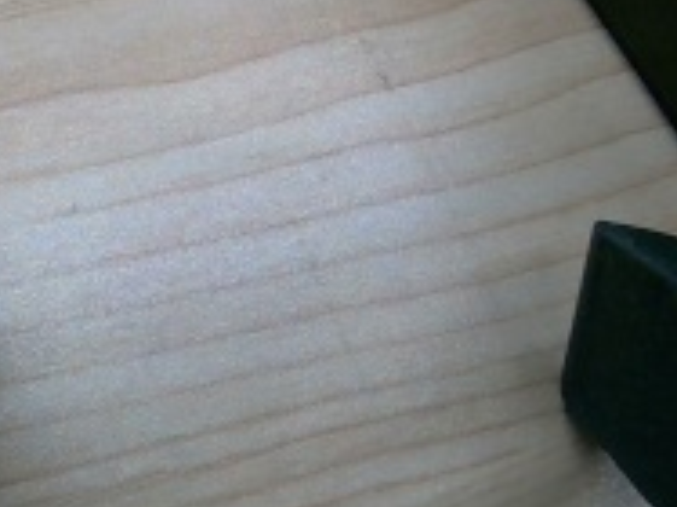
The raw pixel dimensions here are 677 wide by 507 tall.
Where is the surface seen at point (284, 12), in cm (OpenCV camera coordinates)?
(-0.9, -3.9, 12.8)

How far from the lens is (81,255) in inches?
4.08

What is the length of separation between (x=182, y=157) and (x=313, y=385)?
0.126 feet

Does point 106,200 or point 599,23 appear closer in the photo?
point 106,200

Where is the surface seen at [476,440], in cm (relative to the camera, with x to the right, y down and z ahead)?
(1.7, 2.3, 10.2)

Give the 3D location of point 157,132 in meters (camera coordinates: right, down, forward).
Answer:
(-0.027, -0.018, 0.114)

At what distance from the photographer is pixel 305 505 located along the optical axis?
0.310 feet

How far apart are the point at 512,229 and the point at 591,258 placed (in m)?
0.025

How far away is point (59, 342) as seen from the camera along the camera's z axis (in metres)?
0.098

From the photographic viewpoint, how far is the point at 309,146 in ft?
0.386

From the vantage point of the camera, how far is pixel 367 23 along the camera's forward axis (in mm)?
130

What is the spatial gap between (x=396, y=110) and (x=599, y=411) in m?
0.053

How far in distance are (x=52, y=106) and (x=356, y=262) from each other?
0.166 feet

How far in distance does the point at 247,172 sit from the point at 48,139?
30 millimetres

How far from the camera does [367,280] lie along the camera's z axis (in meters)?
0.109

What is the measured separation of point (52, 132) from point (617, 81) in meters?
0.087

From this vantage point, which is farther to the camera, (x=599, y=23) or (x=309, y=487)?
(x=599, y=23)

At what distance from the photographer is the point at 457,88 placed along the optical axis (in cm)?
12.7

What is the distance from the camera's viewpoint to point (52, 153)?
0.110 metres

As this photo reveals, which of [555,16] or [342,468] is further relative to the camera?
[555,16]

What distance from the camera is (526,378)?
0.107m
